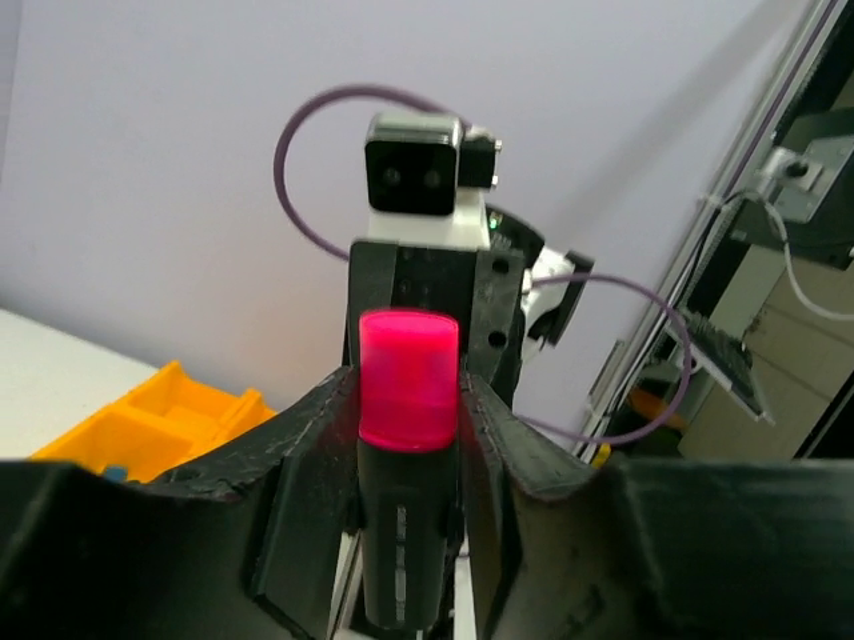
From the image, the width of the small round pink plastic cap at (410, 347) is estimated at 0.025 metres.
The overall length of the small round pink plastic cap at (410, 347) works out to 0.037 metres.
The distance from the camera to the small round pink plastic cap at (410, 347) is 0.131 metres.
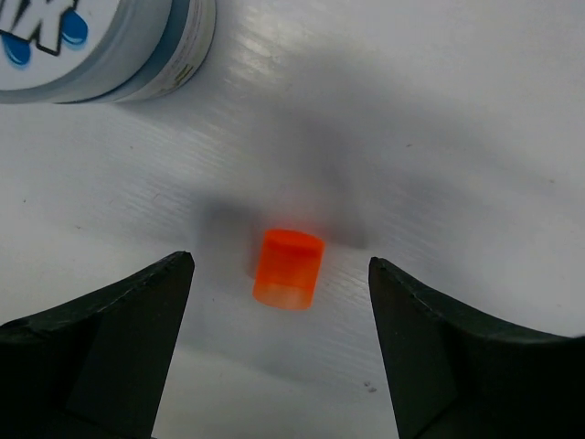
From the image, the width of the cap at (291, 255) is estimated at 0.026 metres.
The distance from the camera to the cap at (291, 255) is 0.149 metres.
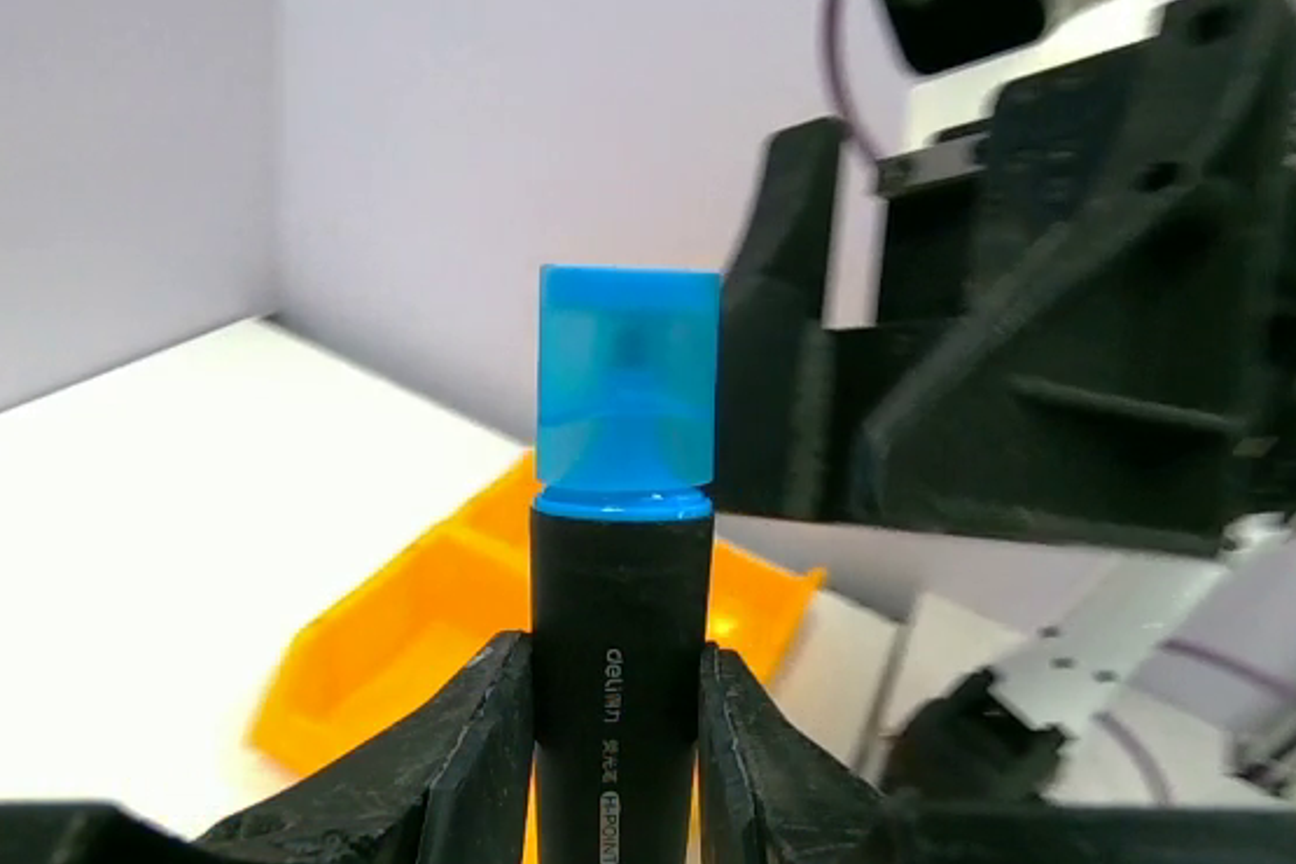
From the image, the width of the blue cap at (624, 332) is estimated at 0.025 metres.
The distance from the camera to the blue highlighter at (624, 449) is 0.130 metres.
